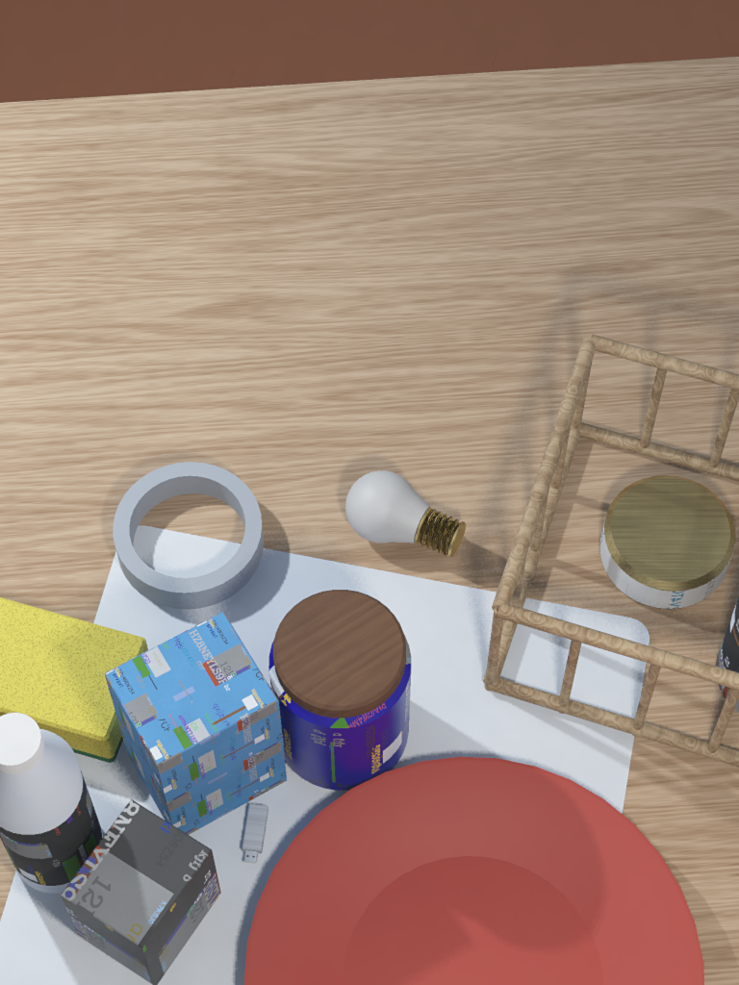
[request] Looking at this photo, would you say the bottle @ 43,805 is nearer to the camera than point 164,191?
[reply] Yep
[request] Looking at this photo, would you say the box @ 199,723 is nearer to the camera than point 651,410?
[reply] Yep
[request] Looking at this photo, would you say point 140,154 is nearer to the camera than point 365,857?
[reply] Nope
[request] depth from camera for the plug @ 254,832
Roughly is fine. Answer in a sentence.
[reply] The camera is 47in from the plug @ 254,832.
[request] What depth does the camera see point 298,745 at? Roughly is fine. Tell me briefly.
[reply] Around 46in.
